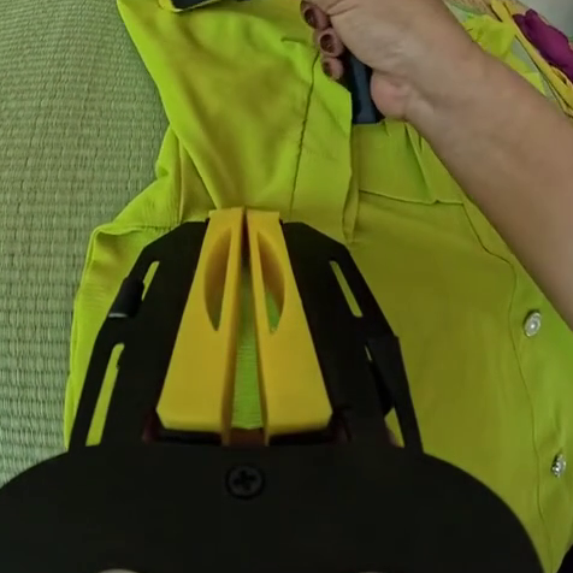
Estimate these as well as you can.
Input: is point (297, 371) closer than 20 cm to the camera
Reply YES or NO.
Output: YES
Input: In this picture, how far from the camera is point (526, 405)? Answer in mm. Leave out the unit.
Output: 234
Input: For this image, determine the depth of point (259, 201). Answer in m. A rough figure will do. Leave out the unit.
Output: 0.18
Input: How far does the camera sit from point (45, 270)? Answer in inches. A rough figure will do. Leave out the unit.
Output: 6
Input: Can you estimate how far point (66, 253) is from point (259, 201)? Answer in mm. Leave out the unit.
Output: 111
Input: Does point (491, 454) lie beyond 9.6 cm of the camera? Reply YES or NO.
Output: YES
